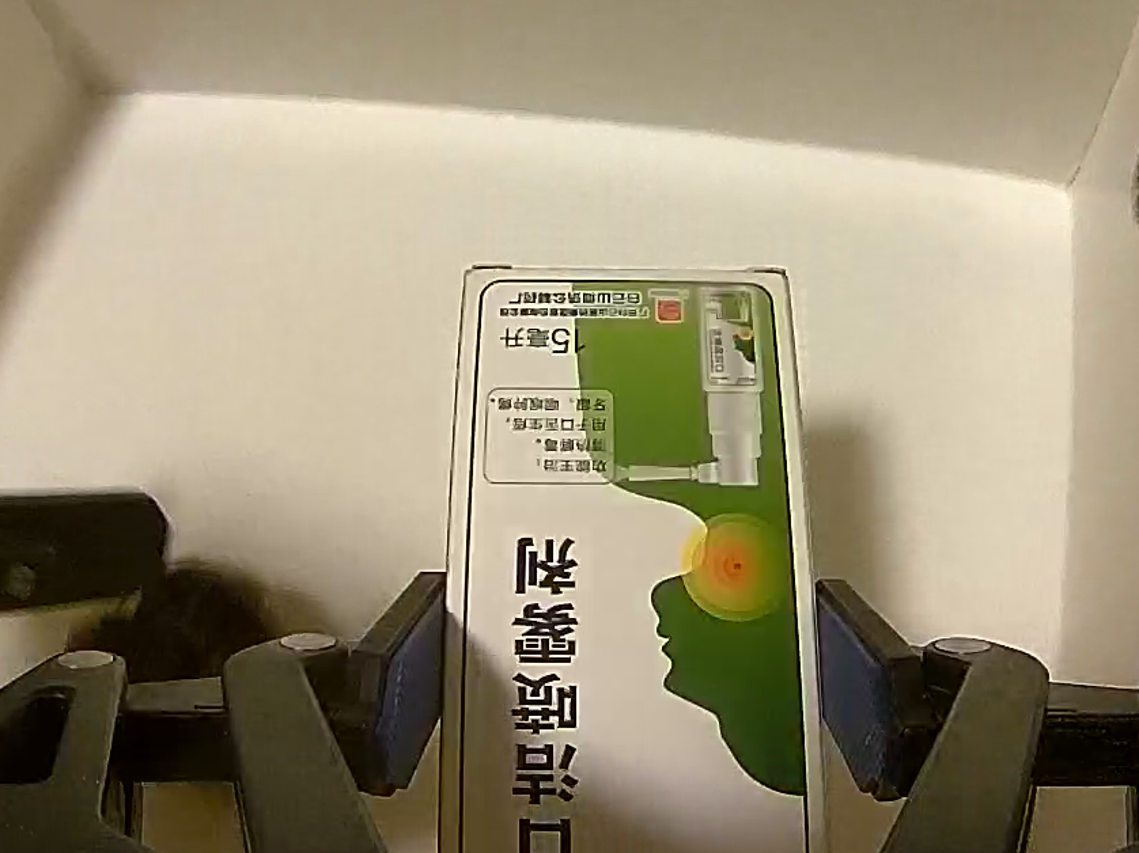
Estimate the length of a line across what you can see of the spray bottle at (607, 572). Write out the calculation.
Actual size ≈ 5.0 cm
Edges: (446, 571), (812, 575)
Size in pixels = √((812 - 446)² + (575 - 571)²) = 366 px
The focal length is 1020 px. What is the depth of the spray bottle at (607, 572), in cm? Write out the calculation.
Depth = focal length · actual size / size in pixels = 1020 · 5.0 / 366 = 13.9 cm
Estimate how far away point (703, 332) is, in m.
0.153
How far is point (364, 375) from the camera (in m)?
0.263
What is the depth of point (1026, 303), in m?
0.255
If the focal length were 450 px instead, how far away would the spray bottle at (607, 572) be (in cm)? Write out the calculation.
Depth = focal length · actual size / size in pixels = 450 · 5.0 / 366 = 6.1 cm
